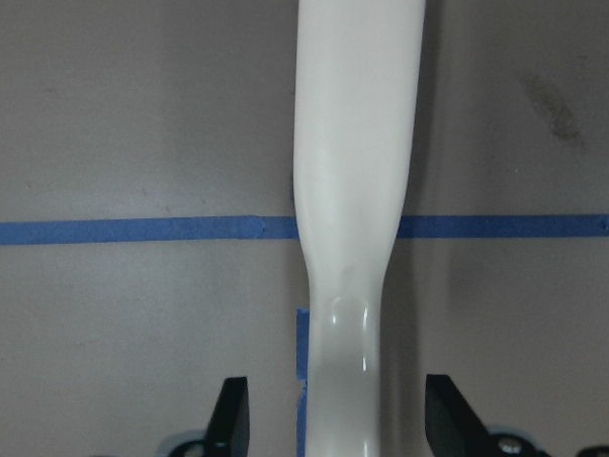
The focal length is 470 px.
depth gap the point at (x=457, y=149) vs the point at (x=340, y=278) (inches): 1.1
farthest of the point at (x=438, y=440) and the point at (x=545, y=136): point at (x=545, y=136)
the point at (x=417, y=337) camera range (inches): 8.5
